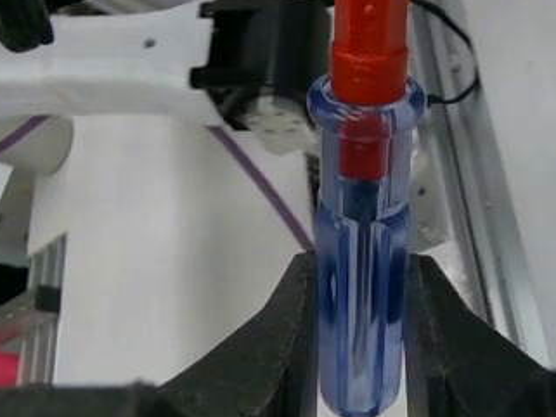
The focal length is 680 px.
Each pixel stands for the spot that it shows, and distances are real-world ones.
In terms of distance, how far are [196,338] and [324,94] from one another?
20.49 inches

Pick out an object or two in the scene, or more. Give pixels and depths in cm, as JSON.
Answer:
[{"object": "blue screwdriver", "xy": [362, 236], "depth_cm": 12.7}]

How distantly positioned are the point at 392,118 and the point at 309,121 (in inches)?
11.27

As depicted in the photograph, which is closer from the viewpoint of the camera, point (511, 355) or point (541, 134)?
point (511, 355)

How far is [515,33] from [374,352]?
37.2 cm

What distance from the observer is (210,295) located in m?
0.618

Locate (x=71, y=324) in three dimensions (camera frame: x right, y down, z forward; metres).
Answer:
(-0.219, 0.124, 0.781)

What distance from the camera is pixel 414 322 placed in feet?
0.326

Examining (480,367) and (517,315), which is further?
(517,315)

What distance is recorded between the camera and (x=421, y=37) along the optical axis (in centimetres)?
50.6

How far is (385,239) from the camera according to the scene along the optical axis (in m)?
0.128

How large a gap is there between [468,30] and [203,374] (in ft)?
1.473

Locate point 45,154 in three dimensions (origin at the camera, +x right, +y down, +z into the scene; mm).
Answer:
(-289, -70, 901)

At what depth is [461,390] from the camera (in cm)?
7.3

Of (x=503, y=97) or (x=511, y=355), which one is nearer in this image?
(x=511, y=355)

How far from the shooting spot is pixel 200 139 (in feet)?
2.290

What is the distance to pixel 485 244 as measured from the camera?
0.428m

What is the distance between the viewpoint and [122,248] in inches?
29.53
